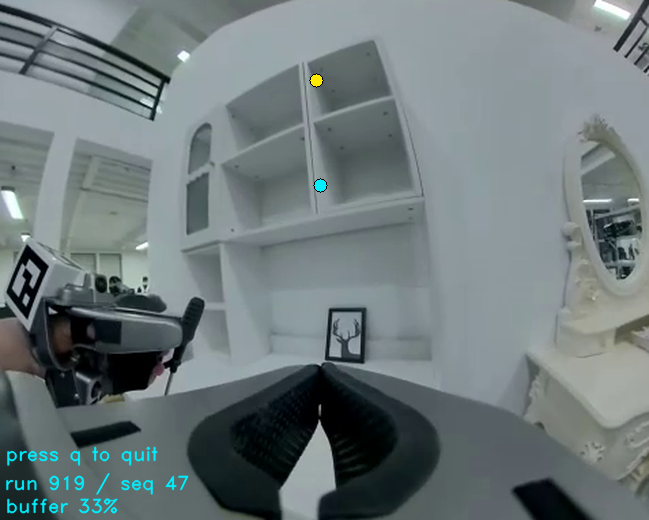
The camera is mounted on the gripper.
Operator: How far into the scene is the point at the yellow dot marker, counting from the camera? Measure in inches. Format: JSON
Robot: {"result_in": 26.7}
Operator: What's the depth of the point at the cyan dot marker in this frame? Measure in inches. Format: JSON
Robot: {"result_in": 23.6}
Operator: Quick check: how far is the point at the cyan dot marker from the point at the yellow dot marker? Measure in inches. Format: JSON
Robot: {"result_in": 20.1}
